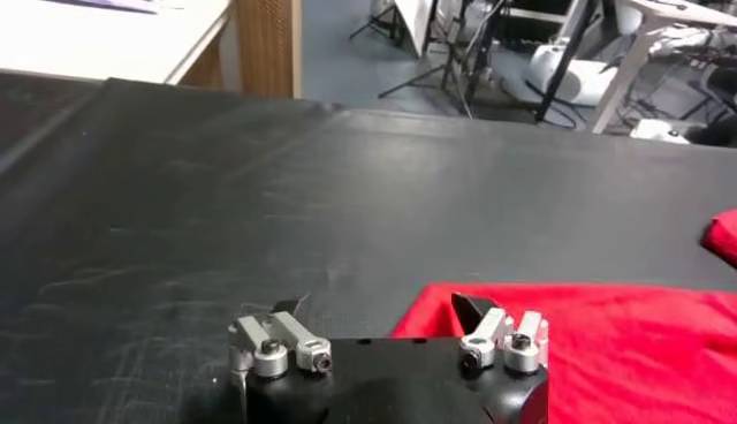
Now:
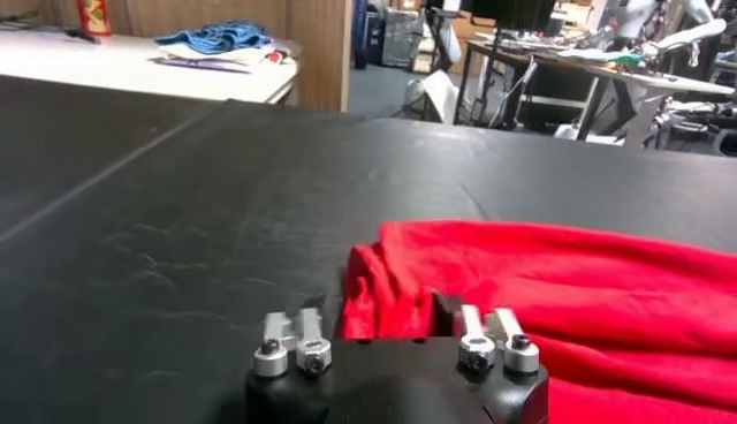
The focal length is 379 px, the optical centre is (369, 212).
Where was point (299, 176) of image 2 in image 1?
[211, 288]
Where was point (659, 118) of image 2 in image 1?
[651, 48]
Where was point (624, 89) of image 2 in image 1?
[612, 4]
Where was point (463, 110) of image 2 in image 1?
[436, 24]
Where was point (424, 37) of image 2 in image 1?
out of view
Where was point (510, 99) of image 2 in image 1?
[491, 20]
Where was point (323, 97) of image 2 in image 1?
[268, 33]
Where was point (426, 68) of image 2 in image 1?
out of view
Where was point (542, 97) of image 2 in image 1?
[521, 9]
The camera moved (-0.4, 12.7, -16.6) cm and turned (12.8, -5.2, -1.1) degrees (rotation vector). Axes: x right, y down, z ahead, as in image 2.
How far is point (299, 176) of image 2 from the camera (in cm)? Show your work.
In image 1: (211, 288)
Lens distortion: small
With the camera's turn undone = (211, 288) rotated by (-12.8, 5.2, 1.1) degrees = (238, 375)
Parallax in y = 375 − 176 = 199 px
Pixels from centre = 375 − 212 = 163 px
Depth = (focal length × move down − pixels from centre × move ahead) ÷ parallax = (379 × 12.7 − 163 × (-16.6)) ÷ 199 = (4813.3 − (-2705.8)) ÷ 199 = 7519.1 ÷ 199 = 37.8 cm
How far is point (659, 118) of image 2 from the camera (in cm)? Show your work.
In image 1: (651, 48)
Lens distortion: small
With the camera's turn undone = (651, 48) rotated by (-12.8, 5.2, 1.1) degrees = (688, 139)
Parallax in x = 688 − 659 = 29 px
Pixels from centre = 688 − 369 = 319 px
Depth = (focal length × move right − pixels from centre × move ahead) ÷ parallax = (379 × (-0.4) − 319 × (-16.6)) ÷ 29 = (-151.6 − (-5295.4)) ÷ 29 = 5143.8 ÷ 29 = 177.4 cm
